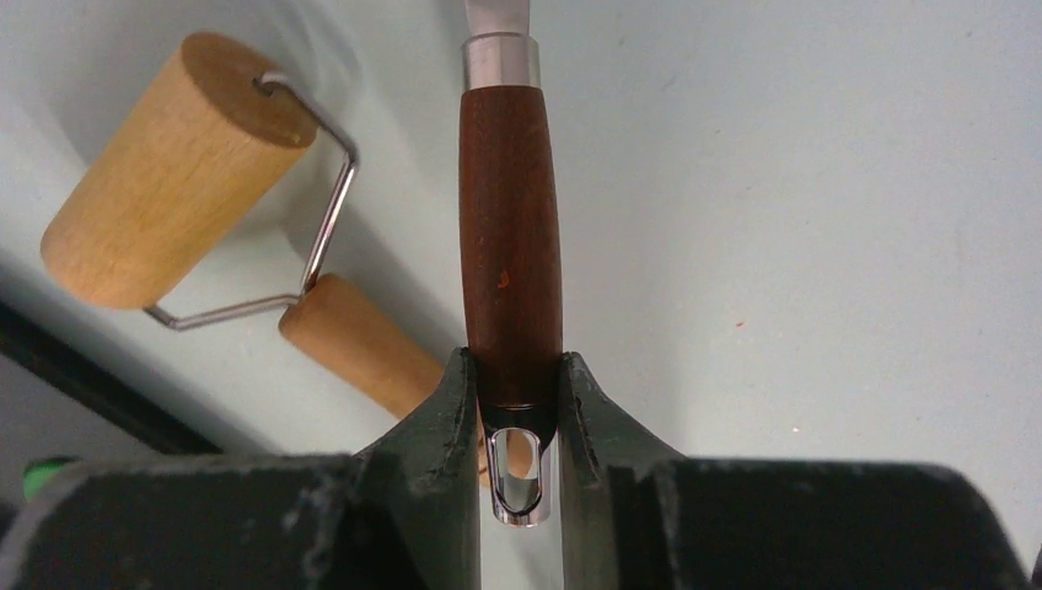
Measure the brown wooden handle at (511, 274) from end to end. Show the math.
Real span ≈ 7.3 cm
Endpoints: (501, 86), (519, 407)
Span in pixels = √((519 − 501)² + (407 − 86)²) = 322 px
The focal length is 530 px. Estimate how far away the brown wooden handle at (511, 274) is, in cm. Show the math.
Depth = focal length × real span / span in pixels = 530 × 7.3 / 322 = 12.0 cm
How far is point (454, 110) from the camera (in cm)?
16.6
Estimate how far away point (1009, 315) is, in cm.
18.4
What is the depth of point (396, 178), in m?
0.18
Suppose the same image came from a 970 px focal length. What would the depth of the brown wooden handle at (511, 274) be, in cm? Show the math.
Depth = focal length × real span / span in pixels = 970 × 7.3 / 322 = 22.0 cm
